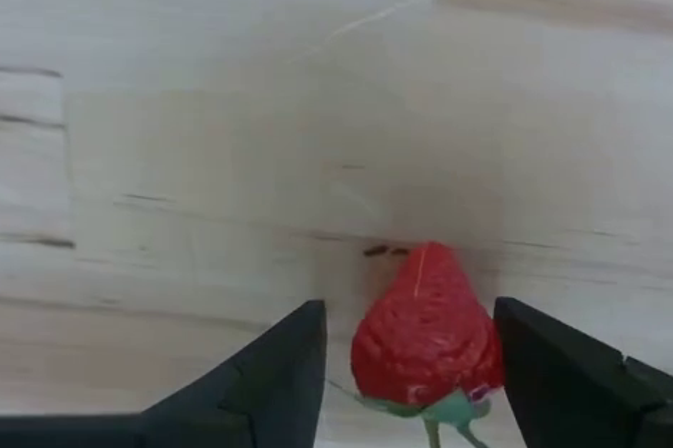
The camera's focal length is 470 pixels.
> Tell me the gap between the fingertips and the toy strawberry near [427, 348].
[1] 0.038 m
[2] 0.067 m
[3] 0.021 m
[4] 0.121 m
[3]
